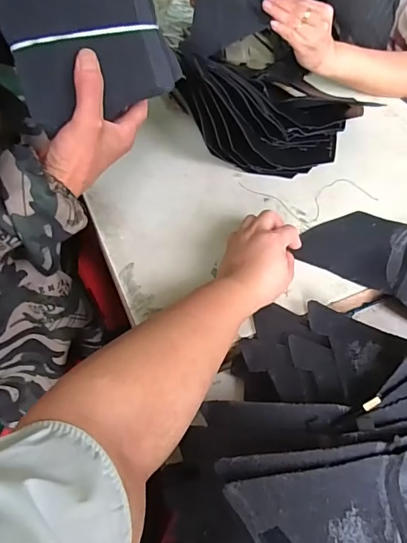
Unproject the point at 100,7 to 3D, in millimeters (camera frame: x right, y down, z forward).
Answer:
(-83, -213, 360)

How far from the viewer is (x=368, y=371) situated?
0.414 metres

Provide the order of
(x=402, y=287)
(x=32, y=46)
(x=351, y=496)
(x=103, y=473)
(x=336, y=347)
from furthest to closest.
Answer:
(x=402, y=287) → (x=336, y=347) → (x=32, y=46) → (x=351, y=496) → (x=103, y=473)

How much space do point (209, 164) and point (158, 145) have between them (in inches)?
3.53

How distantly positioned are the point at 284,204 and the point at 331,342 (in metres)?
0.217

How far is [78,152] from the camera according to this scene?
14.56 inches

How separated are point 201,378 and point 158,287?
169 mm

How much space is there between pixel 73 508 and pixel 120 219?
0.407m

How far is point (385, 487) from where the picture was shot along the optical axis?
1.104 feet

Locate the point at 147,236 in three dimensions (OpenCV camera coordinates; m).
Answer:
(-0.070, -0.044, 0.561)

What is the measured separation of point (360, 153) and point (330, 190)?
9.4 centimetres

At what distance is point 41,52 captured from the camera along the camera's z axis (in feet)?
1.209

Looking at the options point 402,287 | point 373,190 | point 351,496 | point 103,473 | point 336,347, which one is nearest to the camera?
point 103,473

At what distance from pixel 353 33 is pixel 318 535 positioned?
0.844m

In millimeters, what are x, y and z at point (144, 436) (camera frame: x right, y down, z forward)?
(-40, 111, 303)

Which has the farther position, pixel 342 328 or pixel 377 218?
pixel 377 218

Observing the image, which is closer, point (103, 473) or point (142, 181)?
point (103, 473)

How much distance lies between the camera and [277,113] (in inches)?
23.87

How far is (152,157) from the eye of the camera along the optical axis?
25.99 inches

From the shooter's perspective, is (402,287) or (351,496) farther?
(402,287)

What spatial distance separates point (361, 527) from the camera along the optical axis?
308mm

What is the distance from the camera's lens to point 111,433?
0.937 ft

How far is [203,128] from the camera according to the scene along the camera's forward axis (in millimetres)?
592
